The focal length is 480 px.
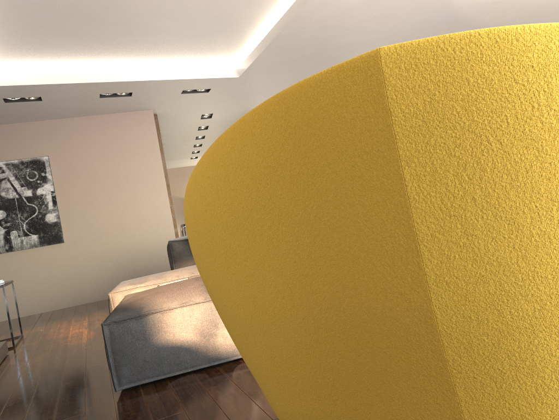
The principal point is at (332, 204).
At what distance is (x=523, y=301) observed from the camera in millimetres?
757

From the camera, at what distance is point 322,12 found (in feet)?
14.4

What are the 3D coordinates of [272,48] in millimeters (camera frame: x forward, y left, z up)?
(5134, 642, 1674)

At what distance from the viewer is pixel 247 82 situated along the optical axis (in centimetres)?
627

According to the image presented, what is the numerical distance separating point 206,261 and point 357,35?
4.57 metres

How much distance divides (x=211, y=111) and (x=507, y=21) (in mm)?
4478

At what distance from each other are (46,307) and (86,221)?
4.00 ft

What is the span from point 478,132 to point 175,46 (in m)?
5.04

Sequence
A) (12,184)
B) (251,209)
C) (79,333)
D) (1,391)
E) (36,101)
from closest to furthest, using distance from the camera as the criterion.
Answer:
(251,209)
(1,391)
(79,333)
(36,101)
(12,184)

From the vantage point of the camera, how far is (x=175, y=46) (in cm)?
511

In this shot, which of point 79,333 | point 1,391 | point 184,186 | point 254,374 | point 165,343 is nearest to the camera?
point 254,374

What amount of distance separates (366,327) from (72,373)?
2.87 metres

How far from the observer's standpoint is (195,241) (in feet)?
3.73

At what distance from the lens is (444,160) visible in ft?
2.39

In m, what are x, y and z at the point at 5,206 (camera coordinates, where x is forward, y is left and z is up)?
(6.19, 4.21, -0.02)

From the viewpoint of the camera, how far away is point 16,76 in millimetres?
4904

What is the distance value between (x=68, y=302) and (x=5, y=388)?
3761mm

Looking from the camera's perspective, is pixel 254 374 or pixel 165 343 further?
pixel 165 343

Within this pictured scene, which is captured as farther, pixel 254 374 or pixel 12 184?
pixel 12 184

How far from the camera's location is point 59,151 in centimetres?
644

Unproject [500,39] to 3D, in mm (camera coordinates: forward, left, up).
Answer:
(688, -241, 237)

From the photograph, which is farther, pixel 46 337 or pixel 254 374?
pixel 46 337

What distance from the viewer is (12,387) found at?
9.64 ft
